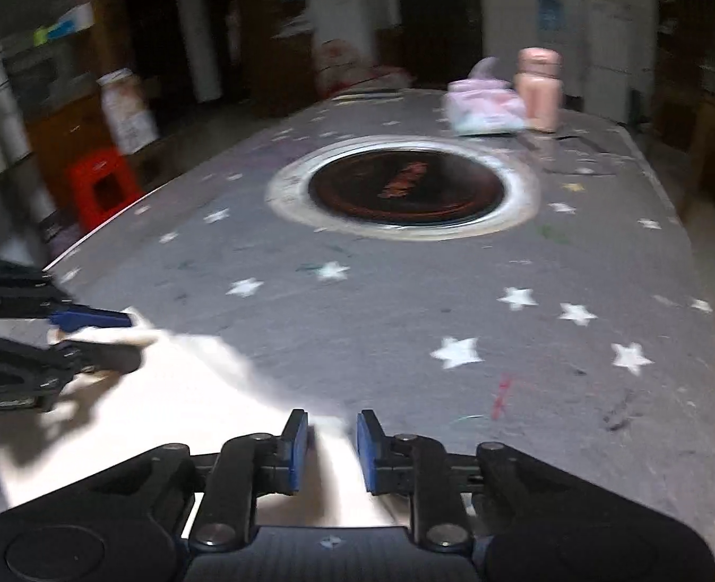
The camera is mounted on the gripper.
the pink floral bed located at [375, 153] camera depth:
no pink floral bed in view
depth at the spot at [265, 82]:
134.2 in
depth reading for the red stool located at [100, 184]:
64.3 in
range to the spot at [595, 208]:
14.9 in
